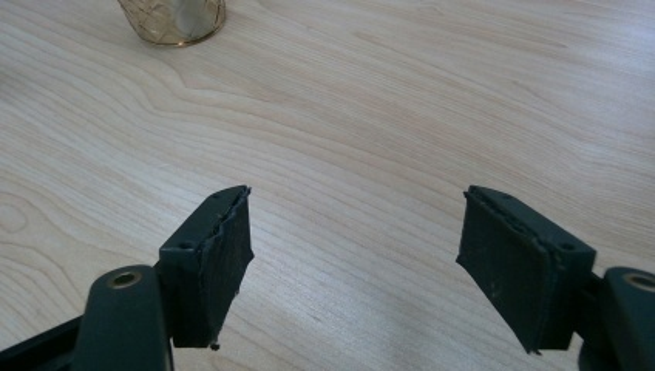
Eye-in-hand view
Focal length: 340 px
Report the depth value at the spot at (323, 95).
Its depth is about 8.5 inches.
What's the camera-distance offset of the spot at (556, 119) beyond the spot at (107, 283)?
Looks like 5.4 inches.
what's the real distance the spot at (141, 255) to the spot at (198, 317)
That's roughly 4.2 inches.
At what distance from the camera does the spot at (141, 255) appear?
It's about 6.2 inches away.
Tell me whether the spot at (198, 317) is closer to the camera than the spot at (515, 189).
yes
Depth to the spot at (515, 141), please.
Around 7.6 inches.
